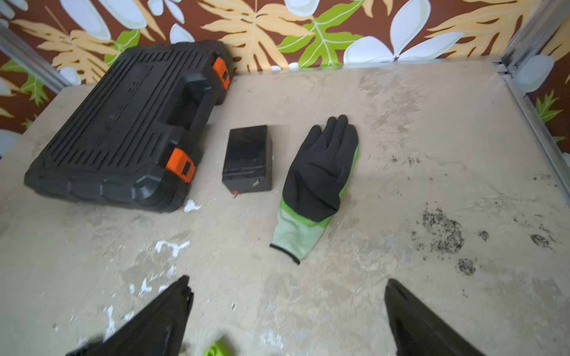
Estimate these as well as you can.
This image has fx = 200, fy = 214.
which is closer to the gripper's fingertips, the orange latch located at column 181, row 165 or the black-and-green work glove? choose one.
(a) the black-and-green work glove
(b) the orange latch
a
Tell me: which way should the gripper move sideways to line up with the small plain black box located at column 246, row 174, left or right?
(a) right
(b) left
b
